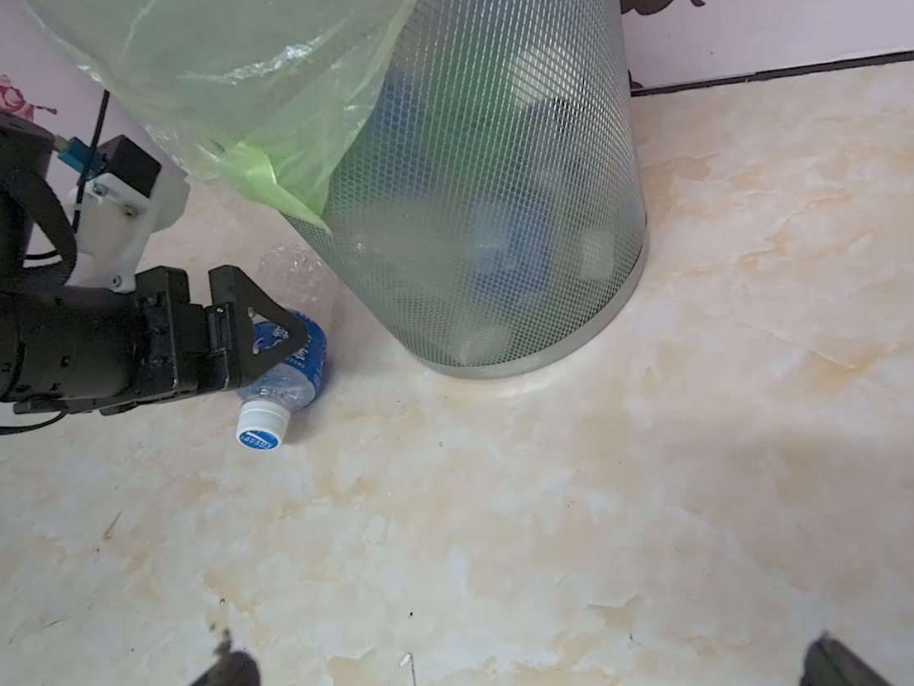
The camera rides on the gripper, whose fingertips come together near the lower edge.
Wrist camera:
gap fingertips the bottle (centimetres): 35
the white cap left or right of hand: left
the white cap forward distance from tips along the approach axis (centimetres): 26
